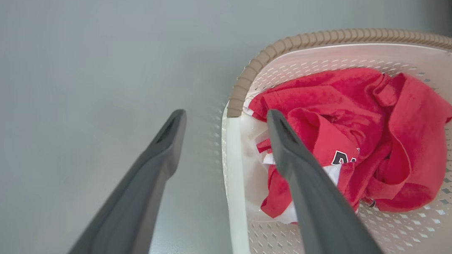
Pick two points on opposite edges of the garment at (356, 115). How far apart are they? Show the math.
True span ≈ 17.6 cm
Edges: (312, 74), (438, 190)
Apparent span = √((438 - 312)² + (190 - 74)²) = 171 px
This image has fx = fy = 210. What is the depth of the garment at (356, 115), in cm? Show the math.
Depth = focal length × true span / apparent span = 210 × 17.6 / 171 = 21.6 cm
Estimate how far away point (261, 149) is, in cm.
22.6
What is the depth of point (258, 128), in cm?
24.1
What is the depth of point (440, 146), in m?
0.20
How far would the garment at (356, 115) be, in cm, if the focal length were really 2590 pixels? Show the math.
Depth = focal length × true span / apparent span = 2590 × 17.6 / 171 = 266.6 cm
